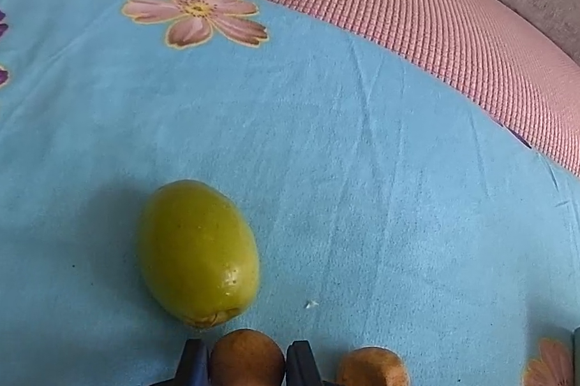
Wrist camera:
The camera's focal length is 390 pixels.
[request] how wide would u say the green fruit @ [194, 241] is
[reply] 1.5 inches
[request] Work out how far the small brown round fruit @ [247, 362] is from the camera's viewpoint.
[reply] 4.4 inches
